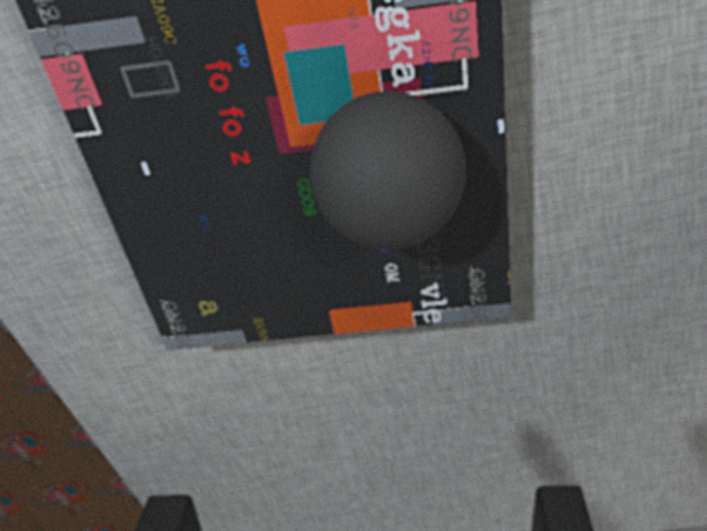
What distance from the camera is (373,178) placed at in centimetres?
22.0

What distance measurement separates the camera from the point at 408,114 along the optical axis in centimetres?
22.4

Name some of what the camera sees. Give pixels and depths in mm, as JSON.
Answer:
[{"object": "ball", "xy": [388, 170], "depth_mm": 219}, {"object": "box", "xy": [245, 84], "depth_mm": 261}]

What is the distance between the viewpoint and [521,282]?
345mm

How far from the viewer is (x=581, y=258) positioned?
33.6 cm

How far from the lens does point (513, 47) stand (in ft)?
0.92

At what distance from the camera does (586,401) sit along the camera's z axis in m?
0.39

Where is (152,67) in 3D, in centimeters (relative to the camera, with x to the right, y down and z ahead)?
(-7.4, -7.3, 26.0)

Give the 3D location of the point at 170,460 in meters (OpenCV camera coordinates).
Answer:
(-0.118, 0.126, 0.437)

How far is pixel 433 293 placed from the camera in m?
0.31

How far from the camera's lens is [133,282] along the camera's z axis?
1.177ft

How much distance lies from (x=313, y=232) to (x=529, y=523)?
29.0cm
